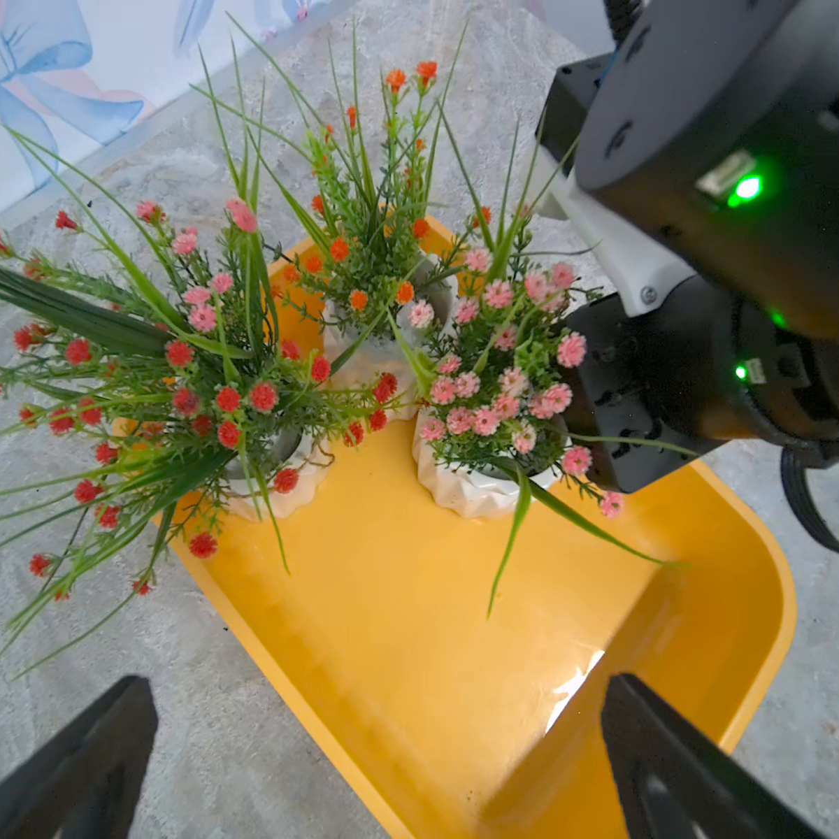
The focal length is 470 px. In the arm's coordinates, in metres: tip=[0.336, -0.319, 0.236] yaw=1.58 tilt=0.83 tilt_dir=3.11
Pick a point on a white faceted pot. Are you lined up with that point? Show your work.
White faceted pot: at (481, 496)
Spot straight below the gripper: (365, 641)
Gap right in the image ~ 0.069 m
Gap up in the image ~ 0.076 m
Image right, in the arm's axes = (cos(yaw), sin(yaw)) = (cos(1.58), sin(1.58)) = (-0.009, 1.000)
Image up, in the arm's axes = (-sin(yaw), cos(yaw)) = (-1.000, -0.009)
Move = gap right * image right + gap up * image up = 0.069 * (-0.009, 1.000) + 0.076 * (-1.000, -0.009) = (-0.077, 0.068) m
Target = tip + move = (0.336, -0.319) + (-0.077, 0.068) = (0.259, -0.251) m
Distance to move = sqrt((-0.077)**2 + 0.068**2) = 0.103 m
Lined up (within 0.02 m)? 0.103 >= 0.02, so no
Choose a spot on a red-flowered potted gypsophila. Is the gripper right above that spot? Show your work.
Red-flowered potted gypsophila: at (168, 377)
Spot straight below the gripper: (365, 641)
Gap right in the image ~ -0.080 m
Gap up in the image ~ 0.097 m
Image right, in the arm's axes = (cos(yaw), sin(yaw)) = (cos(1.58), sin(1.58)) = (-0.009, 1.000)
Image up, in the arm's axes = (-sin(yaw), cos(yaw)) = (-1.000, -0.009)
Move = gap right * image right + gap up * image up = -0.080 * (-0.009, 1.000) + 0.097 * (-1.000, -0.009) = (-0.096, -0.081) m
Target = tip + move = (0.336, -0.319) + (-0.096, -0.081) = (0.240, -0.400) m
Distance to move = sqrt((-0.096)**2 + (-0.081)**2) = 0.126 m
Lined up (within 0.02 m)? 0.126 >= 0.02, so no
